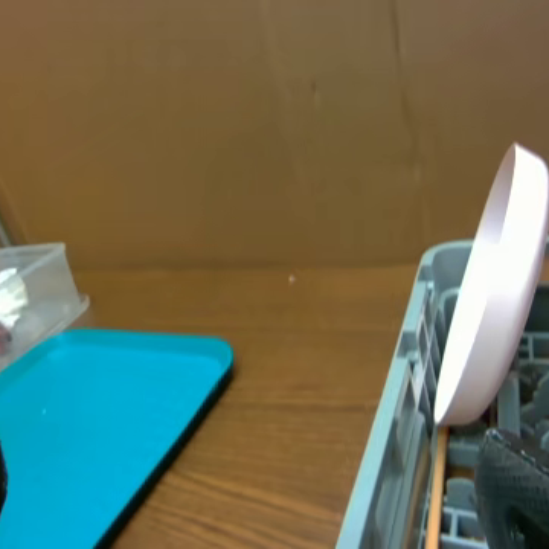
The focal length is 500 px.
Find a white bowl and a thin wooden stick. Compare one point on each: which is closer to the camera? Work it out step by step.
White bowl: pixel (502, 273), depth ≈ 24.0 cm
Thin wooden stick: pixel (433, 525), depth ≈ 27.8 cm
Comparison: 24.0 < 27.8
Closer: white bowl
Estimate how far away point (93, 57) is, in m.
0.70
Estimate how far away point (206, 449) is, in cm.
41.8
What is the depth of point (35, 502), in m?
0.41
